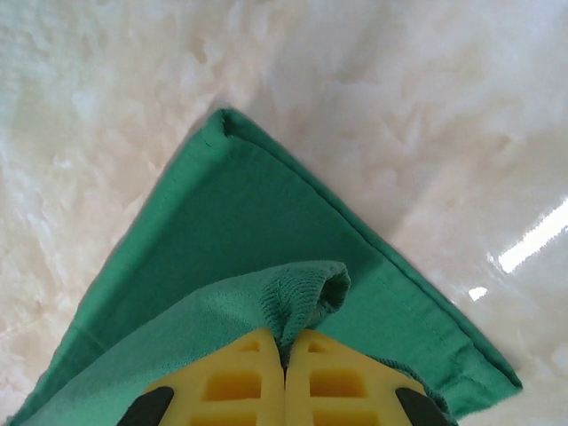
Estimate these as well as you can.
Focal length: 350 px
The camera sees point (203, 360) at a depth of 73 millimetres.
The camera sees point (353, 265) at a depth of 189 millimetres.
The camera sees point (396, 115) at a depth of 163 millimetres.
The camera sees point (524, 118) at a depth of 146 millimetres.
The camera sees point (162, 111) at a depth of 204 millimetres.
